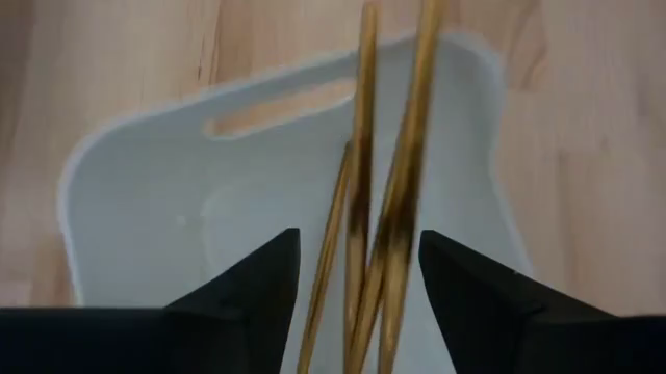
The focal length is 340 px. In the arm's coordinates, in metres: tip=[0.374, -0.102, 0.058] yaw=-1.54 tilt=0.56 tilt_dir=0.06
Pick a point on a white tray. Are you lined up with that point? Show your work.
White tray: pixel (136, 208)
Where the gripper would land: (357, 253)
Error right in the image ≈ -0.115 m
Error up in the image ≈ 0.024 m
Image right, in the arm's axes = (cos(yaw), sin(yaw)) = (cos(-1.54), sin(-1.54)) = (0.031, -1.000)
Image up, in the arm's axes = (-sin(yaw), cos(yaw)) = (1.000, 0.031)
Move = error right × image right + error up × image up = -0.115 × (0.031, -1.000) + 0.024 × (1.000, 0.031) = (0.020, 0.116) m
Target = tip + move = (0.374, -0.102) + (0.020, 0.116) = (0.394, 0.014) m
Length of the move = √(0.020² + 0.116²) = 0.118 m
Lined up (within 0.02 m)? 0.118 ≥ 0.02, so no
